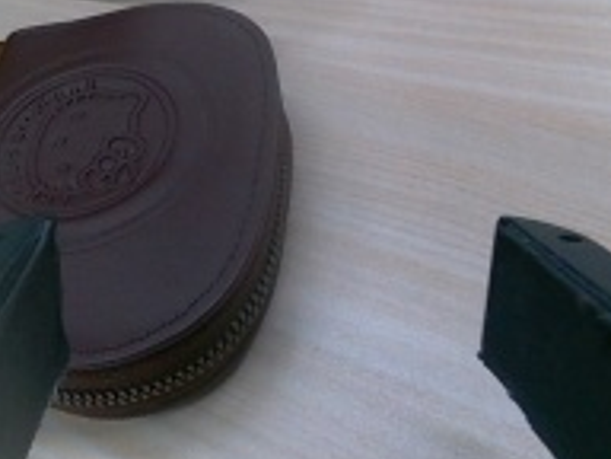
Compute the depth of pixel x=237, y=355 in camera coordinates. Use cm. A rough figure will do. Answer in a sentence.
In camera coordinates, pixel x=237, y=355 has a depth of 15 cm.
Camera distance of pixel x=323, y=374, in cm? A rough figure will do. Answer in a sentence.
The camera is separated from pixel x=323, y=374 by 15 cm.
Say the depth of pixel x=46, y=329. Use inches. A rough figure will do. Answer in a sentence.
Looking through the camera, pixel x=46, y=329 is about 3 in away.
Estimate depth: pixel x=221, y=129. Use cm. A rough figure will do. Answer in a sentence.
From the viewpoint of this photo, pixel x=221, y=129 is 16 cm away.
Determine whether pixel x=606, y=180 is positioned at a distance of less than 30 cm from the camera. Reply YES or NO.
YES.
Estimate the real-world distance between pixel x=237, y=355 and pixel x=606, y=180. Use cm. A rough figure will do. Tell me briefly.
Straight-line distance, pixel x=237, y=355 to pixel x=606, y=180: 9 cm.
